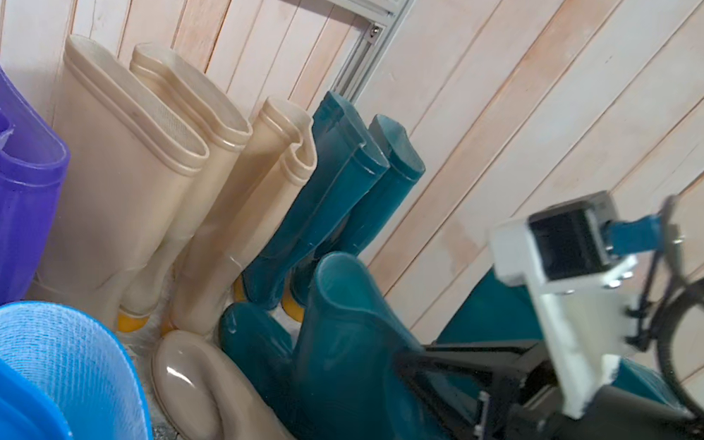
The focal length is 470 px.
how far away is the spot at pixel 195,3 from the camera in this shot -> approximately 0.582 metres
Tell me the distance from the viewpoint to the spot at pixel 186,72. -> approximately 0.435 metres
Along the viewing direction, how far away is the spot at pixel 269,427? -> approximately 0.412 metres
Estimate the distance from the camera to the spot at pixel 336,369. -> approximately 0.368 metres
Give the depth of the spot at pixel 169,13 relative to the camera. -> approximately 0.563 metres
